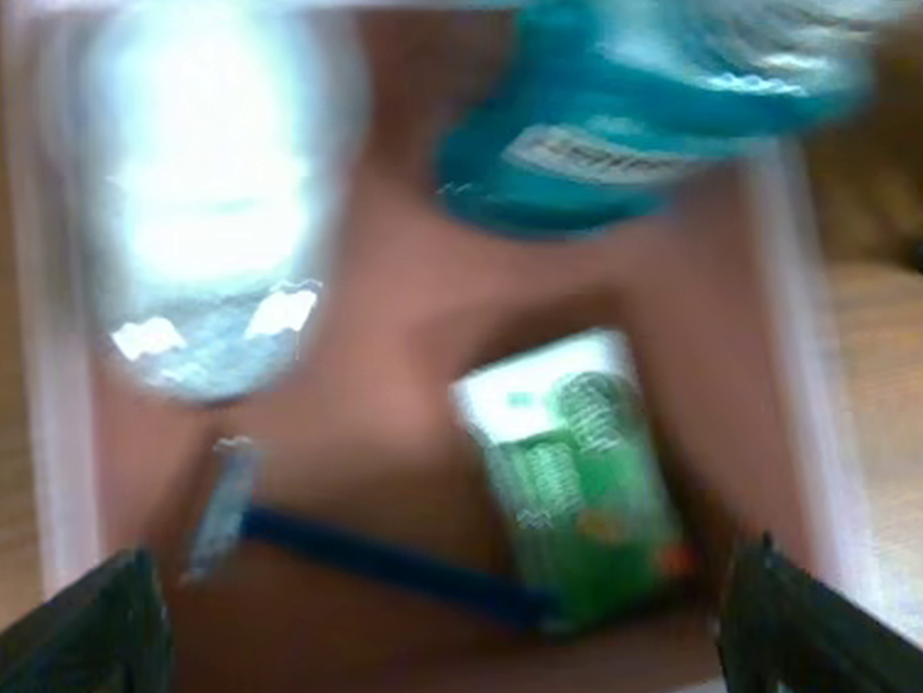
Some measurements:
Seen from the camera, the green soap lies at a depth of twenty-seven centimetres.
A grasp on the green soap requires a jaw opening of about six centimetres.
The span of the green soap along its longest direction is nine centimetres.
